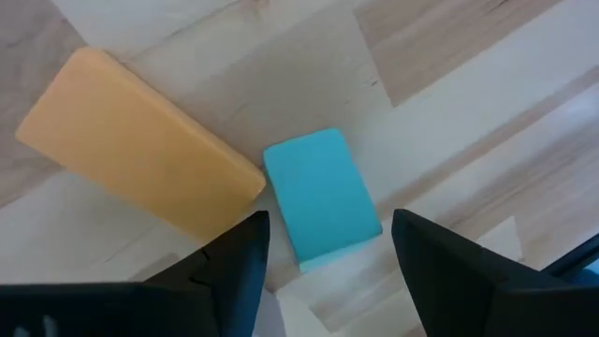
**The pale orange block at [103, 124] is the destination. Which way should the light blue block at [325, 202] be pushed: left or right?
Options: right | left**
left

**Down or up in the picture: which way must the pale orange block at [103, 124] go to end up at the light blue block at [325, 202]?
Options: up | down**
down

